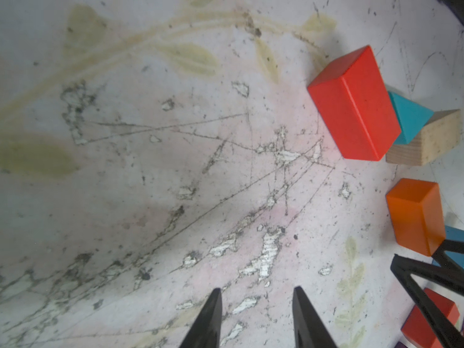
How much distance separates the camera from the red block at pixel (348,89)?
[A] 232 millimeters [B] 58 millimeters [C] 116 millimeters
C
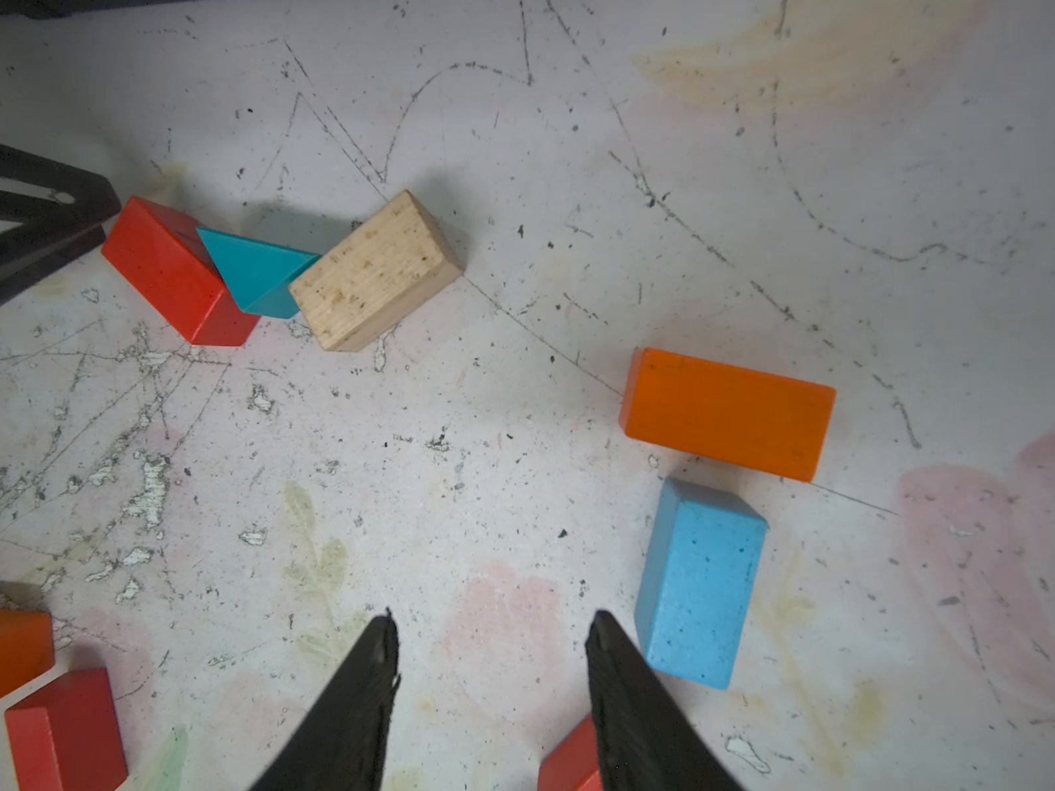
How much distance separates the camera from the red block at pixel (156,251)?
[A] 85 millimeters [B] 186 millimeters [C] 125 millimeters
B
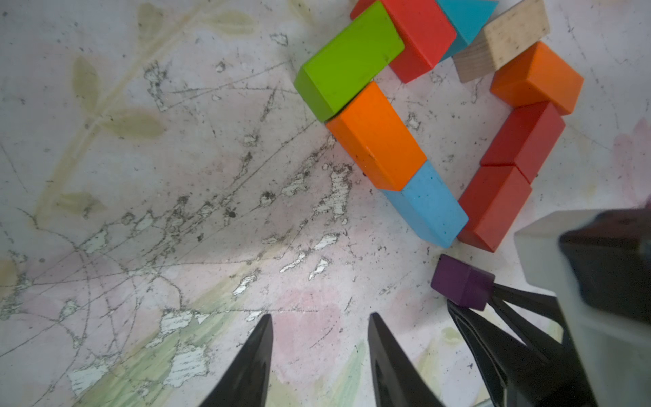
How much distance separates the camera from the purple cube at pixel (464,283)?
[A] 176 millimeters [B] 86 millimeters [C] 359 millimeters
A
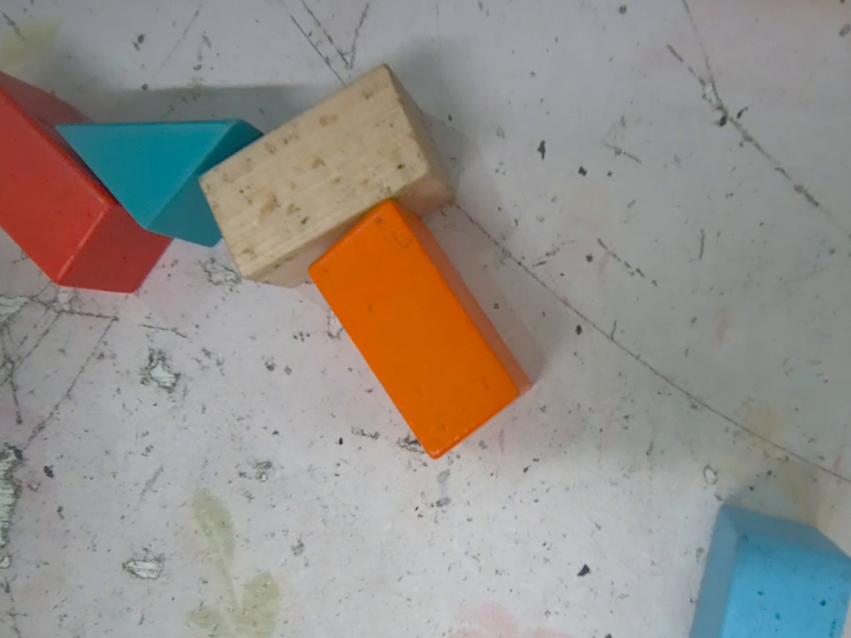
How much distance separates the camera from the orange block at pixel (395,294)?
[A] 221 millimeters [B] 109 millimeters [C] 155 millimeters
C
